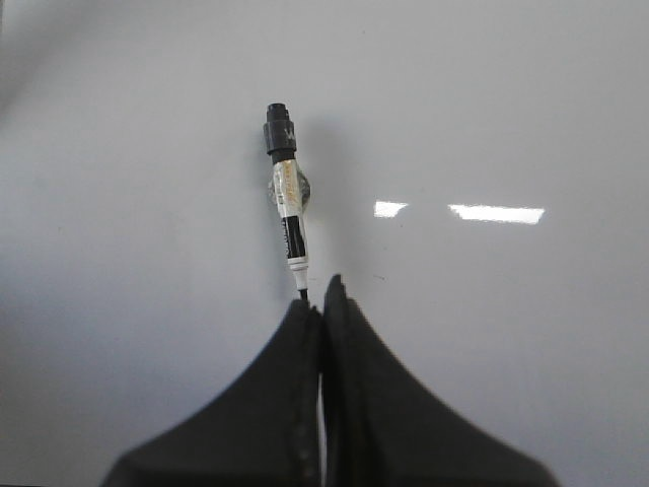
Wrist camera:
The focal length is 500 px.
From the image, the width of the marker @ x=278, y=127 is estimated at 1.7 centimeters.
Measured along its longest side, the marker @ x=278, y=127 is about 13.1 centimeters.
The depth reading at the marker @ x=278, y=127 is 33.9 centimeters.
